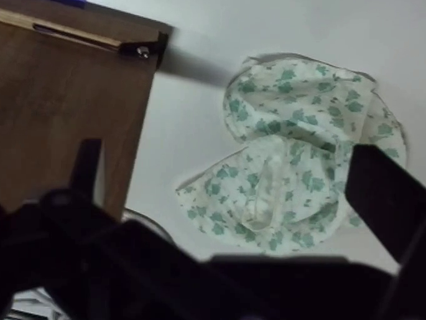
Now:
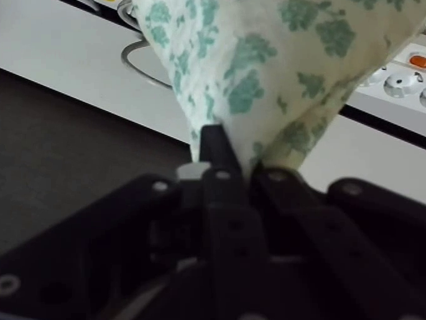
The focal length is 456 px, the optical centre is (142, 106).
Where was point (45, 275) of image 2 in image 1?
on the gripper
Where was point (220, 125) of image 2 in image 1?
moved
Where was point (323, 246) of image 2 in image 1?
on the gripper
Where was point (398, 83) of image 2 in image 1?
out of view
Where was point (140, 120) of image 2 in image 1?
out of view
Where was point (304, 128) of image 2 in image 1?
moved
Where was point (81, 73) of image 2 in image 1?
out of view
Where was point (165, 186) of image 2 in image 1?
on the gripper
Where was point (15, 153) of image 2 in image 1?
out of view
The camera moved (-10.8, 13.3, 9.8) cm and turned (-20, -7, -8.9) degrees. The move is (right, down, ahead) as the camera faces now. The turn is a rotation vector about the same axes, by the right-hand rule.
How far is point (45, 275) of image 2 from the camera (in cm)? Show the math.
Same point in image 1: it moves with the camera, so can't triangulate
Depth by eye ≈ 8.8 cm
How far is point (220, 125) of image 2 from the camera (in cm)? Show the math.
Same point in image 1: it moved, so can't triangulate
Depth by eye ≈ 16.2 cm
